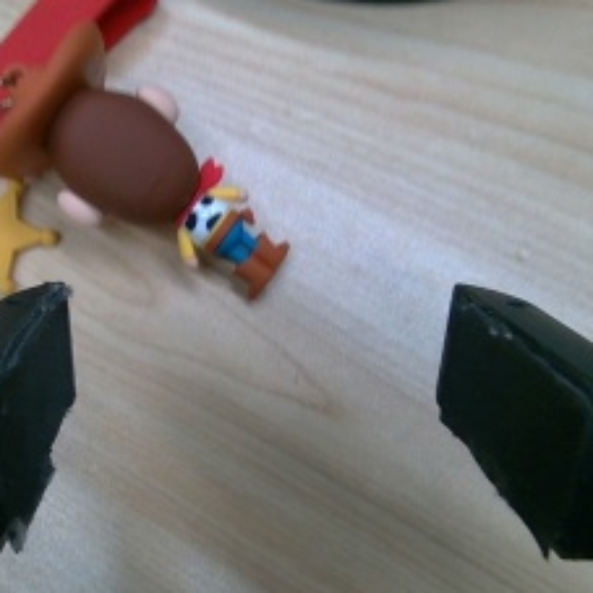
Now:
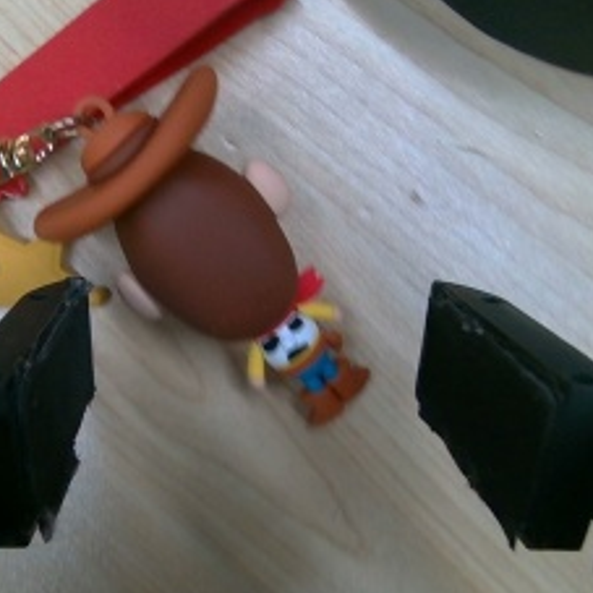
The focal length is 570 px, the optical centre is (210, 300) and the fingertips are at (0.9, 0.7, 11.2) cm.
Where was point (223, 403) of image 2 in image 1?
[172, 301]
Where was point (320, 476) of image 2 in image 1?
[273, 346]
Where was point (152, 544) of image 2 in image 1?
[136, 443]
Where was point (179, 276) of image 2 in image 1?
[98, 164]
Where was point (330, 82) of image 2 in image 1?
[205, 53]
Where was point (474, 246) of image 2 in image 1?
[347, 137]
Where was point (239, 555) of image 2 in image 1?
[219, 435]
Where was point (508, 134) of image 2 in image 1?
[347, 56]
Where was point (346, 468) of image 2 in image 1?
[294, 333]
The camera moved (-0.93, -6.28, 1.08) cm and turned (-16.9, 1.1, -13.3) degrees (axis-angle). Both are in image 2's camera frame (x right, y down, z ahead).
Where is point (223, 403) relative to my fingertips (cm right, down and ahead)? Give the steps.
In image 1: (172, 301)
Lens distortion: small
Corrected for the turn = (172, 301) rotated by (16.9, -1.1, 13.3) degrees = (180, 119)
Shift in y = 119 - 403 = -284 px
Pixels from centre = 119 - 300 = -181 px
Depth = (focal length × move down - pixels from centre × move ahead) / shift = (570 × (-6.28) - (-181) × 1.08) / (-284) = (-3579.6 - (-195.48)) / (-284) = -3384.12 / (-284) = 11.9 cm
Right of the camera = (x - centre x) × depth / focal length = (223 - 210) × 11.9 / 570 = 0.3 cm
Down from the camera = (y - centre y) × depth / focal length = (403 - 300) × 11.9 / 570 = 2.2 cm
From the fingertips = (right, down, depth) - fingertips = (0.3, 2.2, 11.9) - (0.9, 0.7, 11.2) = (-0.6, 1.5, 0.7) cm
Between the fingers? maybe
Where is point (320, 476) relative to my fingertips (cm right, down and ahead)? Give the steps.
In image 1: (273, 346)
Lens distortion: small
Corrected for the turn = (273, 346) rotated by (16.9, -1.1, 13.3) degrees = (270, 190)
Shift in y = 190 - 476 = -286 px
Pixels from centre = 190 - 300 = -110 px
Depth = (focal length × move down - pixels from centre × move ahead) / shift = (570 × (-6.28) - (-110) × 1.08) / (-286) = (-3579.6 - (-118.8)) / (-286) = -3460.8 / (-286) = 12.1 cm
Right of the camera = (x - centre x) × depth / focal length = (320 - 210) × 12.1 / 570 = 2.3 cm
Down from the camera = (y - centre y) × depth / focal length = (476 - 300) × 12.1 / 570 = 3.7 cm
From the fingertips = (right, down, depth) - fingertips = (2.3, 3.7, 12.1) - (0.9, 0.7, 11.2) = (1.4, 3.0, 0.9) cm
Between the fingers? no
